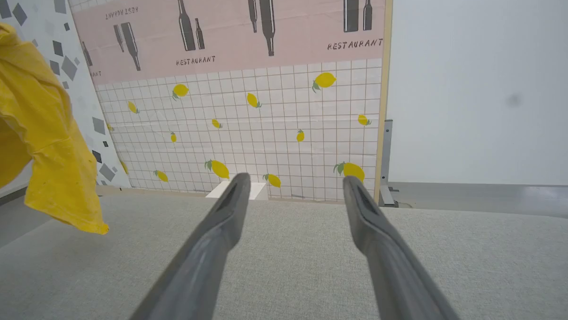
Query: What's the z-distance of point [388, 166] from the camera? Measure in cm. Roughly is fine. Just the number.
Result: 101
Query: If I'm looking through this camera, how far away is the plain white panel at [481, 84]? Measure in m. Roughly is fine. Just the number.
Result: 0.82
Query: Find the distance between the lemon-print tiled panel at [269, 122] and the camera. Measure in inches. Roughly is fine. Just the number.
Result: 35
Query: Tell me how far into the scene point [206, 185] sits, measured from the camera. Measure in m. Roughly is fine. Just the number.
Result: 1.10
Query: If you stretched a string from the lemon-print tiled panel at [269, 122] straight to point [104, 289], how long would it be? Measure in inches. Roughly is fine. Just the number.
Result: 28
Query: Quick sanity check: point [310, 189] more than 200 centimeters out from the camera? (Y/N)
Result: N
